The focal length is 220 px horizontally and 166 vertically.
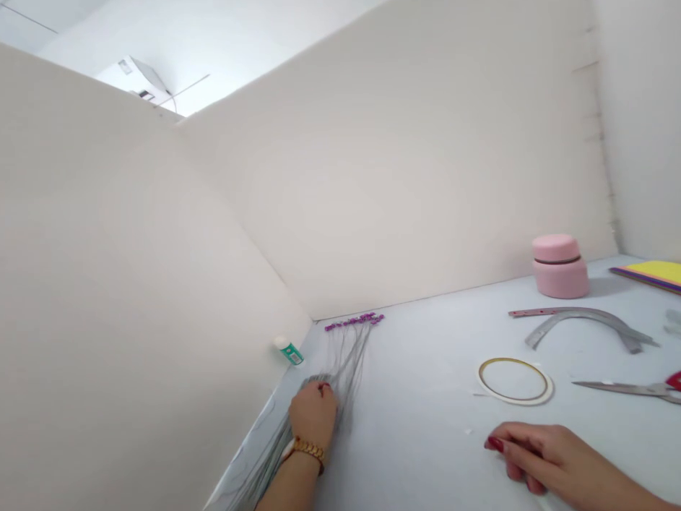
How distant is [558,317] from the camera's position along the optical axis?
1.327 ft

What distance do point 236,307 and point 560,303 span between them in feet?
2.27

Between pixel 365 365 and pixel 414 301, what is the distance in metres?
0.26

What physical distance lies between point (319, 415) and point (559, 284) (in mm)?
540

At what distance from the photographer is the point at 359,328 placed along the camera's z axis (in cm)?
57.9

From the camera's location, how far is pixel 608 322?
0.36 meters

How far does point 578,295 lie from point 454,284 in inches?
9.26

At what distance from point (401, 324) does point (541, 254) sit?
354 mm

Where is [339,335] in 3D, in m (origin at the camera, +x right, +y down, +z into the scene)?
(-0.003, 0.277, 0.582)

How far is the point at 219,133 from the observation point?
488 mm

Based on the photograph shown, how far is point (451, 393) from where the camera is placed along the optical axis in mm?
333

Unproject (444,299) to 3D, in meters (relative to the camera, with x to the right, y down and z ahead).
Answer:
(0.272, 0.151, 0.579)

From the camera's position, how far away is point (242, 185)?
20.08 inches

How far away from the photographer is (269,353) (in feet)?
1.67

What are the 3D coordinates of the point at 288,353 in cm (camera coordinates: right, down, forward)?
(-11.3, 28.3, 49.3)

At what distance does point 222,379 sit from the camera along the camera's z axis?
513 mm

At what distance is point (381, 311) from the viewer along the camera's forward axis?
23.96 inches

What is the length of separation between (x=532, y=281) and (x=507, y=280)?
0.06m
